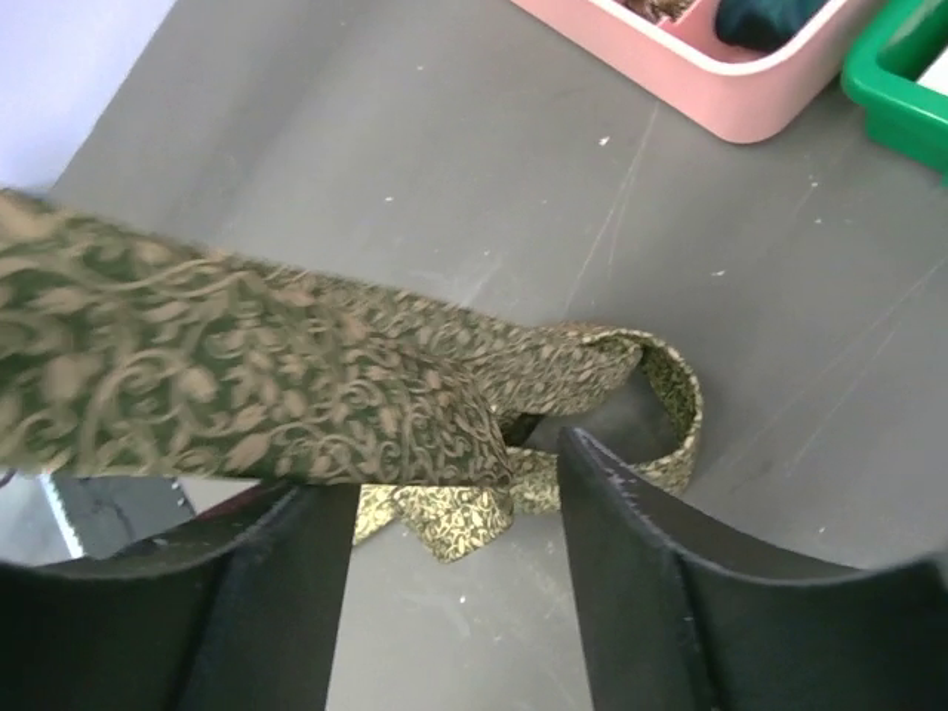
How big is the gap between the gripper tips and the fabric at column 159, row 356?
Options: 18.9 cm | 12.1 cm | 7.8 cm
7.8 cm

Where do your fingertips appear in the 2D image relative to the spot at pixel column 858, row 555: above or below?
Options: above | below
above

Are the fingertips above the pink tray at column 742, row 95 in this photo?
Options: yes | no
no

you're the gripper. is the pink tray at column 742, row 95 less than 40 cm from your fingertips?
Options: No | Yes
Yes

